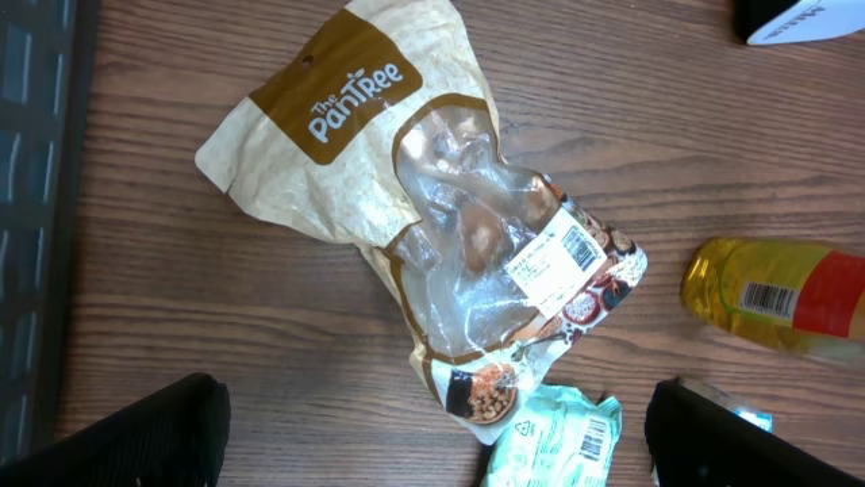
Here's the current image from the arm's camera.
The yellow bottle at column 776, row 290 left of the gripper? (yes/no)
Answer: no
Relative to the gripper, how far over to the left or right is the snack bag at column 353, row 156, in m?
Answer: left: 0.036
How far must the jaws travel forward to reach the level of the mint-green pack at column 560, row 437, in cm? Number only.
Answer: 11.2
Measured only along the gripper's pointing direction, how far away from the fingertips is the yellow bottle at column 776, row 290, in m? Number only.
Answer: 0.124
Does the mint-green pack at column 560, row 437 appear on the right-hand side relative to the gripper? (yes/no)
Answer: yes
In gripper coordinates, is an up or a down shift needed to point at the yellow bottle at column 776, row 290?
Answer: down
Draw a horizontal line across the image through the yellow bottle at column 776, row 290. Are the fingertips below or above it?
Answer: below
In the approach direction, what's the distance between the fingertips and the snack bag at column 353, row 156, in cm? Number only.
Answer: 12.6
